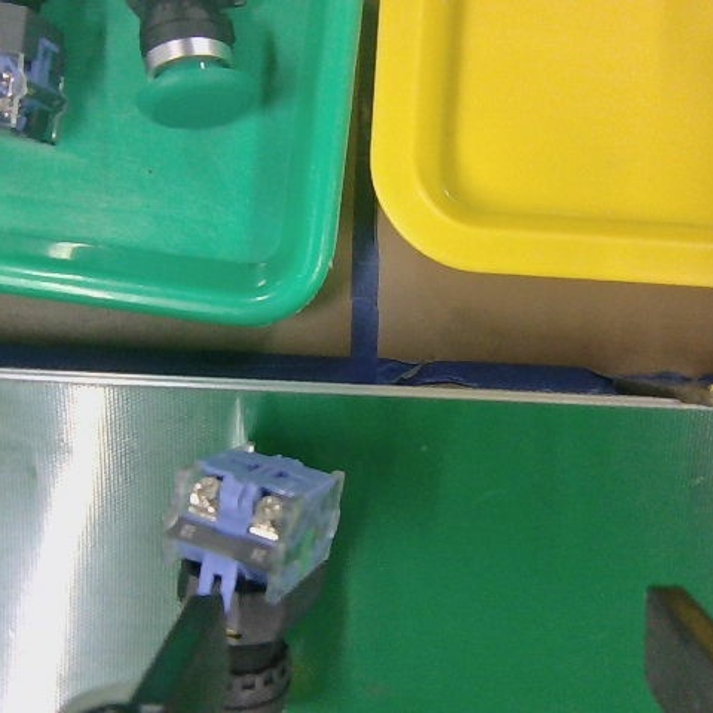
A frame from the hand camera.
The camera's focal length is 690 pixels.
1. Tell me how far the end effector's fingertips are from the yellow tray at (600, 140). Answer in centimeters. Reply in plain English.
Right now, the yellow tray is 17.2 cm from the gripper tips.
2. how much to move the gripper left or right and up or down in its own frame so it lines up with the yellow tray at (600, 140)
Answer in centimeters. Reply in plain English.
To center the yellow tray at (600, 140) on the tool axis, the gripper moves 6.6 cm to the right and 12.4 cm up.
